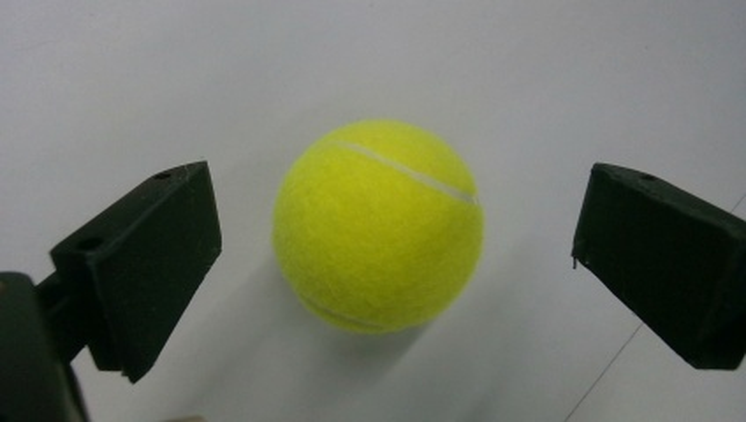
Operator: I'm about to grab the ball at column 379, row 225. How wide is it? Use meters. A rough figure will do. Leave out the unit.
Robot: 0.06
